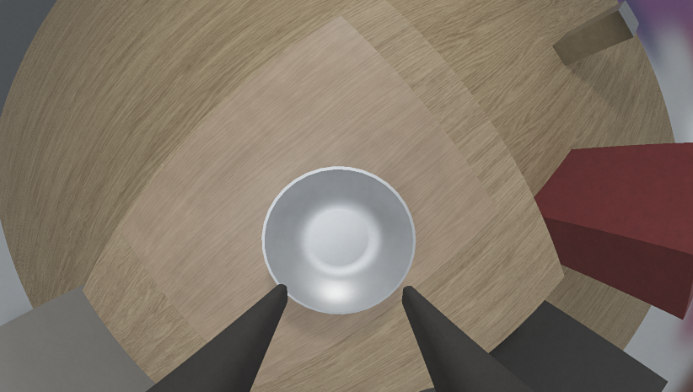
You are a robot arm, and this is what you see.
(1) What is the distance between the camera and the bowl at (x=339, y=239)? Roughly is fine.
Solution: 29 centimeters
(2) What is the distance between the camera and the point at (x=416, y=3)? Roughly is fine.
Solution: 114 centimeters
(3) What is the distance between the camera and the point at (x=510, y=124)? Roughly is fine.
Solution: 122 centimeters
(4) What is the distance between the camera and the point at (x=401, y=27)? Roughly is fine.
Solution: 28 centimeters
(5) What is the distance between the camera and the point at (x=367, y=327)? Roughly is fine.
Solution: 31 centimeters
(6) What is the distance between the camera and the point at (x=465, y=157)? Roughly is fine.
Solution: 29 centimeters
